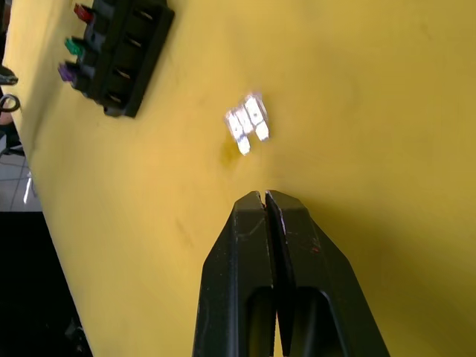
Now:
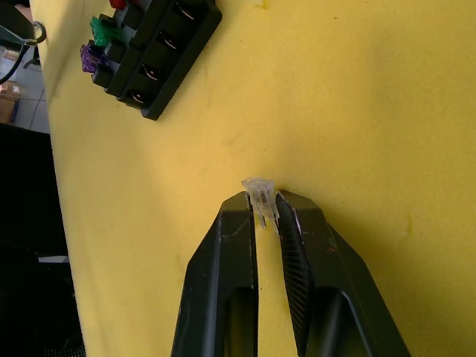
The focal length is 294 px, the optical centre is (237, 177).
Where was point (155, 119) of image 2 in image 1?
[134, 116]
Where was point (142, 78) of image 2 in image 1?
[116, 78]
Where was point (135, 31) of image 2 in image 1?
[104, 37]
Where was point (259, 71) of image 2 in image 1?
[212, 37]
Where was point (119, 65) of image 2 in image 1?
[94, 69]
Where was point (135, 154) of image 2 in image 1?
[120, 155]
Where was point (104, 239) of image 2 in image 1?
[102, 249]
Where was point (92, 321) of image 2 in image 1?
[102, 339]
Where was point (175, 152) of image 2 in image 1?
[156, 134]
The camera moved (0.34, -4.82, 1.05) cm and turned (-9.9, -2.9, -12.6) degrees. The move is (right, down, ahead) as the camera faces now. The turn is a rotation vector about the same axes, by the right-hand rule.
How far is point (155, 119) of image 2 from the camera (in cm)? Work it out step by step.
Same point in image 1: (134, 116)
Lens distortion: small
Corrected for the turn = (134, 116) rotated by (9.9, 2.9, 12.6) degrees = (167, 41)
Disparity in y = 41 - 119 = -78 px
Pixels from centre = 41 - 177 = -136 px
Depth = (focal length × move down - pixels from centre × move ahead) / disparity = (294 × (-4.82) - (-136) × 1.05) / (-78) = (-1417.08 - (-142.8)) / (-78) = -1274.28 / (-78) = 16.3 cm
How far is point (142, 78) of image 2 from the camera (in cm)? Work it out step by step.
Same point in image 1: (116, 78)
Lens distortion: small
Corrected for the turn = (116, 78) rotated by (9.9, 2.9, 12.6) degrees = (155, -5)
Disparity in y = -5 - 78 = -83 px
Pixels from centre = -5 - 177 = -182 px
Depth = (focal length × move down - pixels from centre × move ahead) / disparity = (294 × (-4.82) - (-182) × 1.05) / (-83) = (-1417.08 - (-191.1)) / (-83) = -1225.98 / (-83) = 14.8 cm
